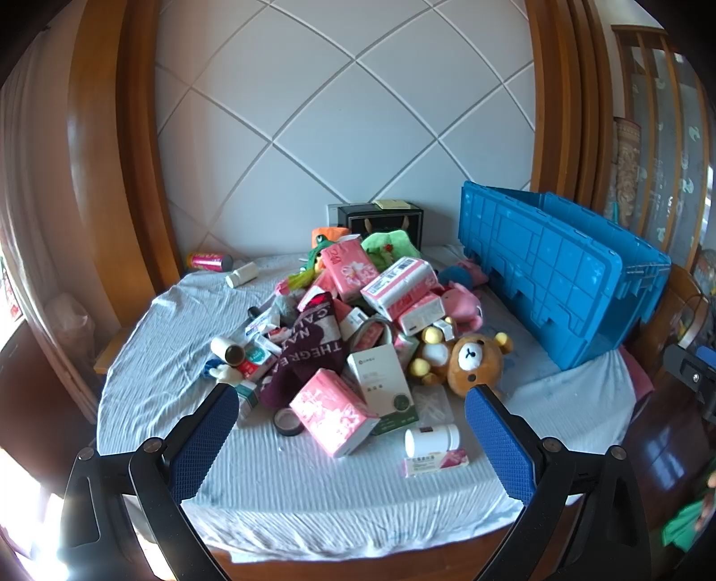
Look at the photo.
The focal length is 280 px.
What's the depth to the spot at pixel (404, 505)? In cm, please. 31.4
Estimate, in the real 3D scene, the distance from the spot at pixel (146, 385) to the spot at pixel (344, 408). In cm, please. 47.2
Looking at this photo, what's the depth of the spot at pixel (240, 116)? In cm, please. 73.2
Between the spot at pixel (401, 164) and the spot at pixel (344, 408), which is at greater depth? spot at pixel (401, 164)
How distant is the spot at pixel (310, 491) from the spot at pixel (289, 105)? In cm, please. 104.4
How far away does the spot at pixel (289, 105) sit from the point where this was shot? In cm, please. 73.8
